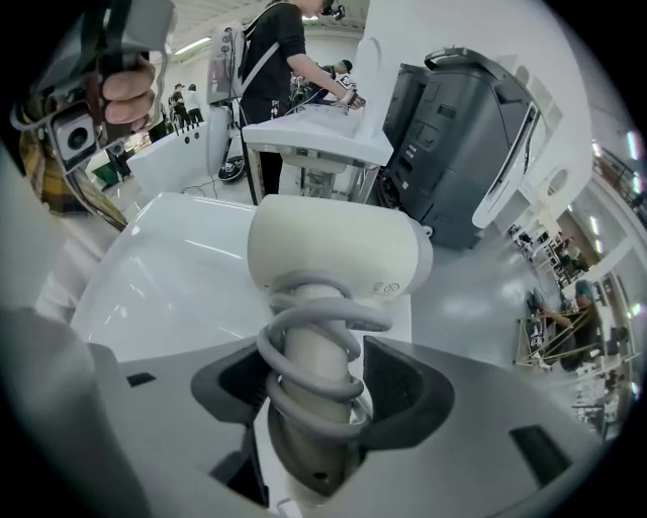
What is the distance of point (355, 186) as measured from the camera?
106.6cm

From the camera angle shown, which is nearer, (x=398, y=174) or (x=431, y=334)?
(x=431, y=334)

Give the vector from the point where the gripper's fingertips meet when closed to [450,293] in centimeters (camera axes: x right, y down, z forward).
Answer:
(76.5, 13.1, 61.0)

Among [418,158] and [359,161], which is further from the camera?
[418,158]

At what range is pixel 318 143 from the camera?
1.240 feet

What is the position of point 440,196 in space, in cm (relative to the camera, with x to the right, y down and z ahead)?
(59.2, -32.2, 60.0)

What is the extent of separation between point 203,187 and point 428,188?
2209 mm

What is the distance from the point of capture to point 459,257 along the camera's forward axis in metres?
0.85

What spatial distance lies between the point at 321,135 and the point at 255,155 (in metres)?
0.26

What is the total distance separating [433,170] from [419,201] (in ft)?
0.57

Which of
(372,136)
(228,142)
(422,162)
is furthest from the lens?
(422,162)

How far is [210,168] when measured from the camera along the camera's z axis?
0.52 metres

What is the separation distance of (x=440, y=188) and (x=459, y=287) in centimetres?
60.9

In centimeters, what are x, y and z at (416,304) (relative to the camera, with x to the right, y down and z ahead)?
(47.7, 20.8, 67.0)

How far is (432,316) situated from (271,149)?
1011 mm

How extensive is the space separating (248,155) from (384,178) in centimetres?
88.3

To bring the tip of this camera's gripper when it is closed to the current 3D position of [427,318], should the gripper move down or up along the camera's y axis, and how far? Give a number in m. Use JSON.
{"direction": "down", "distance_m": 0.229}

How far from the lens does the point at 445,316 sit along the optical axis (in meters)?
0.66

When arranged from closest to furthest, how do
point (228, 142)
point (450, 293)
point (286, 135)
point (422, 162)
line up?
1. point (286, 135)
2. point (228, 142)
3. point (422, 162)
4. point (450, 293)

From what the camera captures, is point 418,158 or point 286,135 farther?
point 418,158

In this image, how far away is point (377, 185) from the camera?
39.02 inches

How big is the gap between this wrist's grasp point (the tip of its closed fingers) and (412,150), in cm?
102.4

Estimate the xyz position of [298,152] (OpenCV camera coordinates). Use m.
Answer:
(-0.067, -0.349, 0.421)

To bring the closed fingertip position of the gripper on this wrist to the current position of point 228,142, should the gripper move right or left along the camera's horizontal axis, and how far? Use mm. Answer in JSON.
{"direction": "left", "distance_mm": 402}

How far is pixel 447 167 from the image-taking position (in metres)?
0.50

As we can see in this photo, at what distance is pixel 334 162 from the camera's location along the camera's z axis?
451 mm

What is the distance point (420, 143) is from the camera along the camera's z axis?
599 millimetres
